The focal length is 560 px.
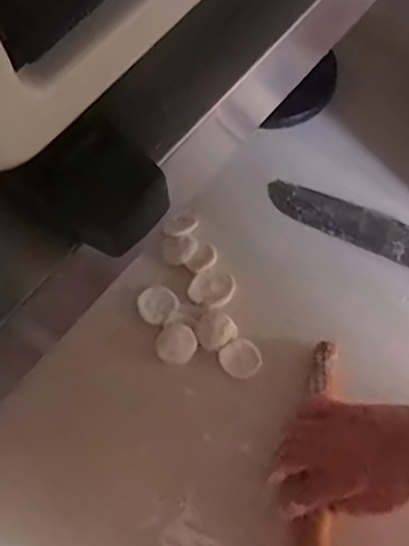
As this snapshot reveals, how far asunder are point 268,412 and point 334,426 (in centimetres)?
8.3

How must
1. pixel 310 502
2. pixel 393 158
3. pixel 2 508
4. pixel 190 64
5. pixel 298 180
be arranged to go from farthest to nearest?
pixel 393 158
pixel 298 180
pixel 190 64
pixel 2 508
pixel 310 502

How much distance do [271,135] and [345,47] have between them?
144 mm

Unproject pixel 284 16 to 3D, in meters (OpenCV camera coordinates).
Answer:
(0.071, -0.228, 0.507)

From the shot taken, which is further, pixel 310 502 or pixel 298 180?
pixel 298 180

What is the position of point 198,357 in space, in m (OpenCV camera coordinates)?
(-0.005, 0.080, 0.533)

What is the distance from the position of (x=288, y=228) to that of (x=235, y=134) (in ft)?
0.398

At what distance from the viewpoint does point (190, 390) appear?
52.4 cm

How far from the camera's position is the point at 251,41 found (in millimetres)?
533

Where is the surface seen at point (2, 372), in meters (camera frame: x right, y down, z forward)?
(-0.194, 0.097, 0.543)

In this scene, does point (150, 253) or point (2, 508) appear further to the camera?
point (150, 253)

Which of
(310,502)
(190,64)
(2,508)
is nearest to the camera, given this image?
(310,502)

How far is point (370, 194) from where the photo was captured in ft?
1.990

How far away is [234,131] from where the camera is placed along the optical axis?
625 millimetres

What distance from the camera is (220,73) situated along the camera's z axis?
561 mm

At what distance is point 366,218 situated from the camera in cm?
58.9

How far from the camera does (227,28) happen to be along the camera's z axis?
1.744 ft

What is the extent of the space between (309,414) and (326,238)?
8.04 inches

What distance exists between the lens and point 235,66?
1.810ft

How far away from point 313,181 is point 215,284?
16.2cm

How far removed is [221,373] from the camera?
52.8 cm

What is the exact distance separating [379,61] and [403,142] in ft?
0.334
